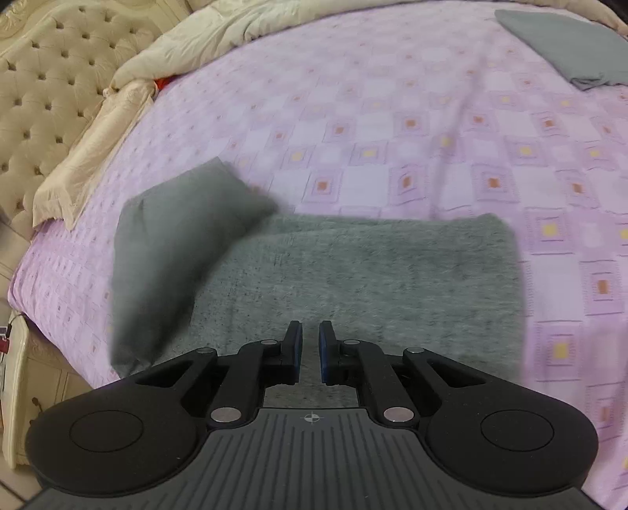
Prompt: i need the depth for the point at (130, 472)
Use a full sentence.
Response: Seen from the camera, the point at (130, 472) lies at a depth of 3.6 cm.

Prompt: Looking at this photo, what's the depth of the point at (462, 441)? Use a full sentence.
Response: The camera sees the point at (462, 441) at a depth of 4.6 cm.

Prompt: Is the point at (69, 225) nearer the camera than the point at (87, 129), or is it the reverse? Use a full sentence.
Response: Comparing the point at (69, 225) and the point at (87, 129), the smaller distance from the camera belongs to the point at (69, 225).

